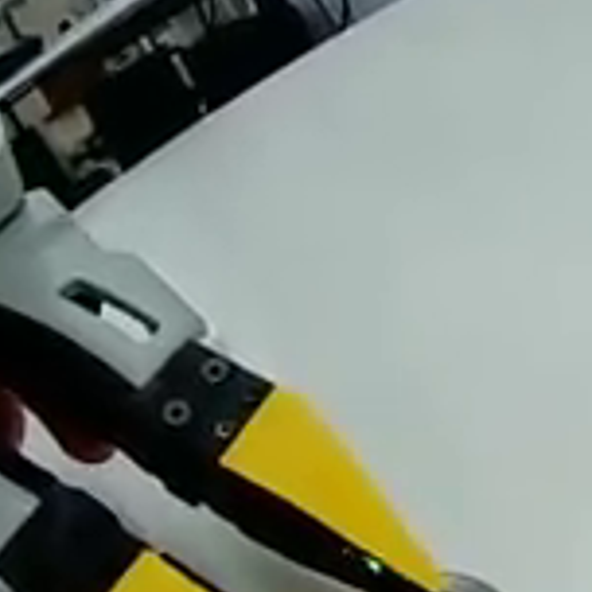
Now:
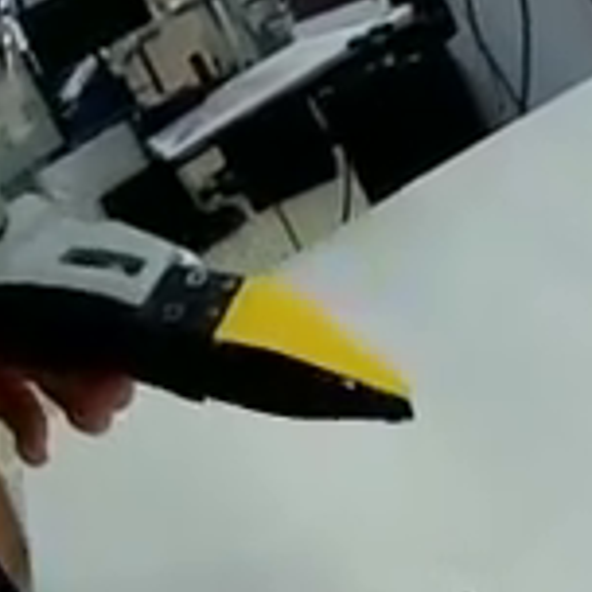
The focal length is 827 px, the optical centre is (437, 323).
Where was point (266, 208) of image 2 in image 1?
[132, 166]
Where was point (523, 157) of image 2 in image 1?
[333, 70]
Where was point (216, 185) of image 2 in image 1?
[85, 150]
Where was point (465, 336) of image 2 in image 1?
[248, 232]
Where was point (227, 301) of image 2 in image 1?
moved
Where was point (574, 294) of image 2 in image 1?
[352, 181]
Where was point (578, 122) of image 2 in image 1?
[390, 34]
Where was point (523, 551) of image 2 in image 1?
hidden
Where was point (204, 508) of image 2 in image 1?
hidden
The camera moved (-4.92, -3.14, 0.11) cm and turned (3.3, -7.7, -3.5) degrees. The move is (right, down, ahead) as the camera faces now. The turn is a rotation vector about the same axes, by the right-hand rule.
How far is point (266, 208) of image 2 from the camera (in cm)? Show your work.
Match in image 1: (132, 166)
Lens distortion: too large to triangulate
Estimated depth: about 369.4 cm
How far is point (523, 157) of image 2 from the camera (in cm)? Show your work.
Match in image 1: (333, 70)
Lens distortion: too large to triangulate
Estimated depth: about 59.7 cm
